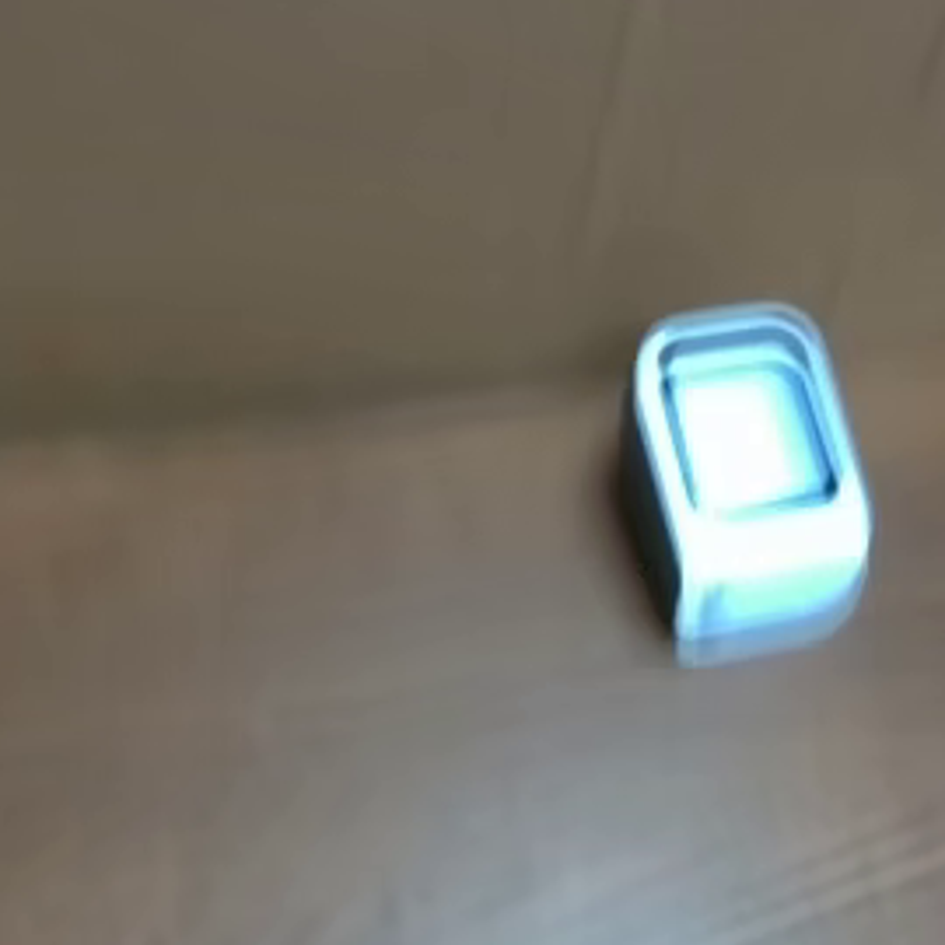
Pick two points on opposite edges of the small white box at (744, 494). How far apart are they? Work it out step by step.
Real size ≈ 15.9 cm
Opposite edges: (695, 314), (785, 645)
Apparent size = sqrt((785 - 695)^2 + (645 - 314)^2) = 343 px
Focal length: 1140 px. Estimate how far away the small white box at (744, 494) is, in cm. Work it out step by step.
Depth = focal length * real size / apparent size = 1140 * 15.9 / 343 = 52.8 cm
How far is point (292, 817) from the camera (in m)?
0.469
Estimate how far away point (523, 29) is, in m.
0.449
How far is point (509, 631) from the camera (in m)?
0.524
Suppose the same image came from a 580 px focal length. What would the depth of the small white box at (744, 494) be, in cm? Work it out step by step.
Depth = focal length * real size / apparent size = 580 * 15.9 / 343 = 26.9 cm
